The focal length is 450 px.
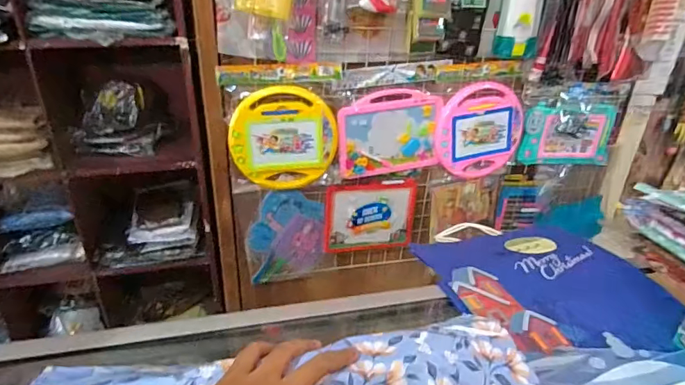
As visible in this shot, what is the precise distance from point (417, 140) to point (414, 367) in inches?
38.90

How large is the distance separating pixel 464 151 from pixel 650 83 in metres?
0.649

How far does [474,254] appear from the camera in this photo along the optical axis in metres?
0.648

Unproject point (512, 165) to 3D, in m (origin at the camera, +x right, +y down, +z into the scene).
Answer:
(0.536, -0.087, 1.428)

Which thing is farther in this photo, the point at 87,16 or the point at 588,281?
the point at 87,16

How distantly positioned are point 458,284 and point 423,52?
0.801 metres

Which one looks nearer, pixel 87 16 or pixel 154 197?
pixel 87 16

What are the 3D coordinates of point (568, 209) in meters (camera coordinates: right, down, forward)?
(0.782, 0.059, 1.562)

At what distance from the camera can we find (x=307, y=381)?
1.075 ft

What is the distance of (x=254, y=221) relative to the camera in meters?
1.330

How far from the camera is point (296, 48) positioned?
1130 mm

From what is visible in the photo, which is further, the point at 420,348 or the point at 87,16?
the point at 87,16

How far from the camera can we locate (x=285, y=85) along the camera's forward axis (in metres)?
1.151

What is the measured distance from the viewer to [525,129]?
1.372 m

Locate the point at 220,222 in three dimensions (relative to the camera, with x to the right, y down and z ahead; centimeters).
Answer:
(-35.9, 8.7, 133.1)

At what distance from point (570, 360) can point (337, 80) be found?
89.1cm

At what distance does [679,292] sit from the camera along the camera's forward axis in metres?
0.567

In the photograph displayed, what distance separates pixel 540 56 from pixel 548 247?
2.509 feet

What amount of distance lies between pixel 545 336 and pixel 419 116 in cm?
86.2

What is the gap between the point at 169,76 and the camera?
4.114ft

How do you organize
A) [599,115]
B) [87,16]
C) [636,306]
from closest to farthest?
1. [636,306]
2. [87,16]
3. [599,115]

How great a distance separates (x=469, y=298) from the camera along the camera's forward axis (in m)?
0.540

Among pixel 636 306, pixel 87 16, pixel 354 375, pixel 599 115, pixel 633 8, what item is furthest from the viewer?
pixel 599 115
